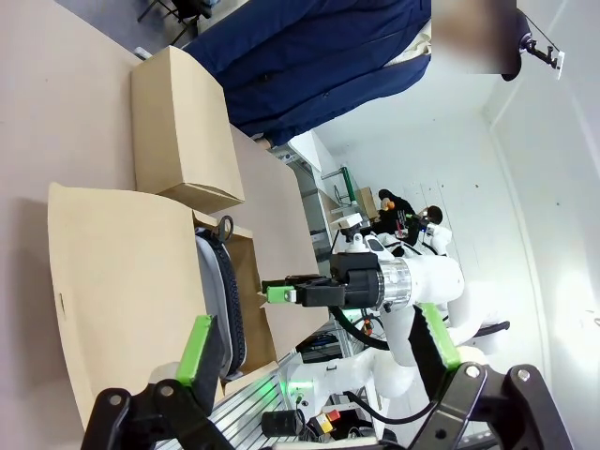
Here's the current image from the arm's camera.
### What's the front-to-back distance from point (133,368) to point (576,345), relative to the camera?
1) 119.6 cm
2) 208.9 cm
2

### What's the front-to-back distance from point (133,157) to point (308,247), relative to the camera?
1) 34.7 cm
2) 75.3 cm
2

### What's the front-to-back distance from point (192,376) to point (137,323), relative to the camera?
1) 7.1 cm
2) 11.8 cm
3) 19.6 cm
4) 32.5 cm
3

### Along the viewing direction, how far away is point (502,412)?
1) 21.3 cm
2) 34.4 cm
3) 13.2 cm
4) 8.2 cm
4

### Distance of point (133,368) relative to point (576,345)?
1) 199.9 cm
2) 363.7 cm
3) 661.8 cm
2

